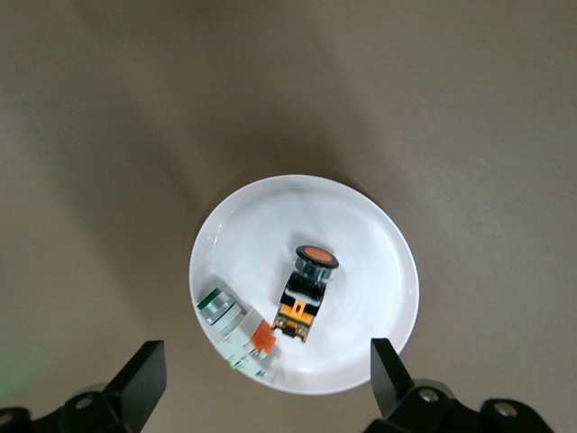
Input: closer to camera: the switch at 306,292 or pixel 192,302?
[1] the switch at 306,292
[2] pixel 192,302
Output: [1]
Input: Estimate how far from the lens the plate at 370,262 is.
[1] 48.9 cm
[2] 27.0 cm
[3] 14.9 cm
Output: [2]
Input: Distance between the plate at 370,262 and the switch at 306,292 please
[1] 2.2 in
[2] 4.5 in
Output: [1]
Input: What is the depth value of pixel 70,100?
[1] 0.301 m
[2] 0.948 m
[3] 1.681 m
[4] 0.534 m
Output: [1]
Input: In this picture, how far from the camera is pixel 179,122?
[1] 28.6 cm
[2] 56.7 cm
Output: [1]
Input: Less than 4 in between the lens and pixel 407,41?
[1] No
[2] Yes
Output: [1]
